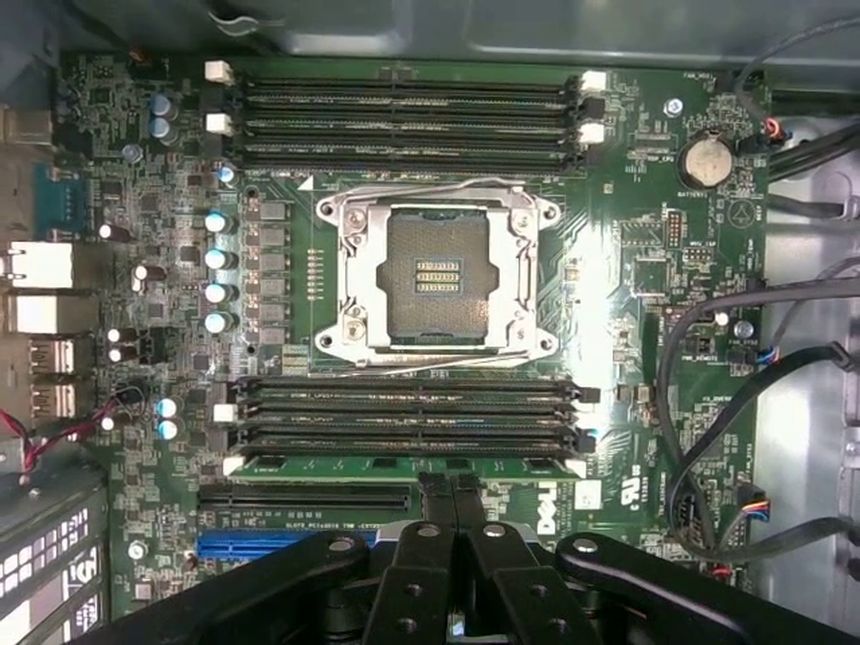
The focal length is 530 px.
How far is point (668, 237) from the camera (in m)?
0.229
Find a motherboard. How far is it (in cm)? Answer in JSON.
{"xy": [386, 278], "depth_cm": 22.3}
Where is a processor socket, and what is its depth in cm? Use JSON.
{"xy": [437, 261], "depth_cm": 22.4}
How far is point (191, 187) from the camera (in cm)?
22.3
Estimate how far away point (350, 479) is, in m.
0.201
